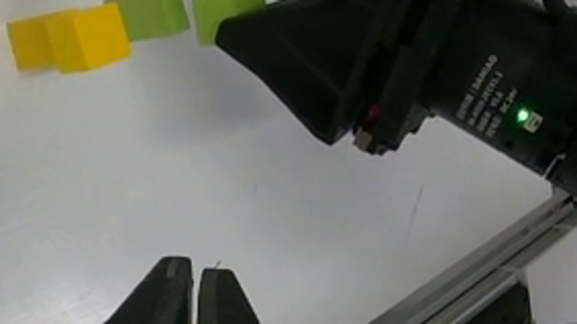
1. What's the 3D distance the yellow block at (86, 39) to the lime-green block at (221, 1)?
2.6 in.
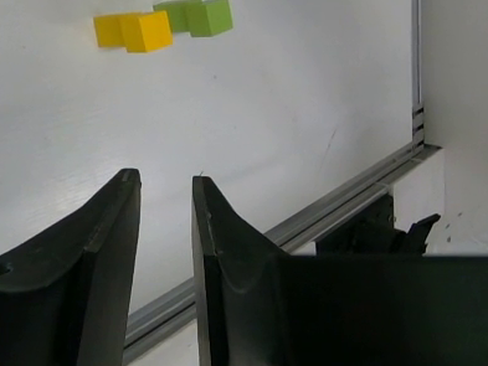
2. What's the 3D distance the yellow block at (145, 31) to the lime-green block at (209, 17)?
2.4 in.
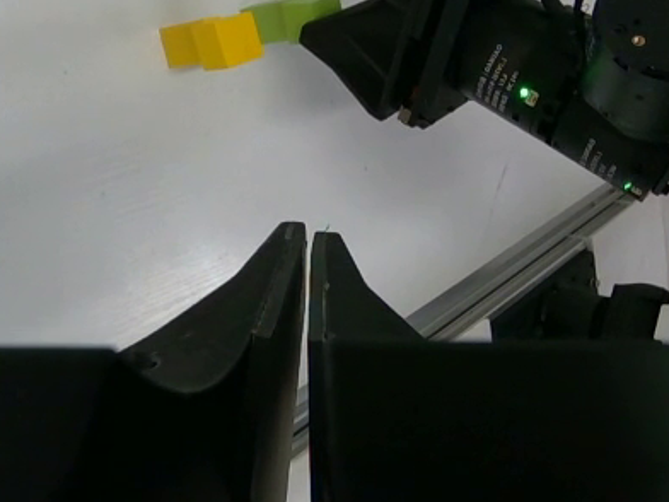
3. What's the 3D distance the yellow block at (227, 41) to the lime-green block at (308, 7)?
2.4 in.
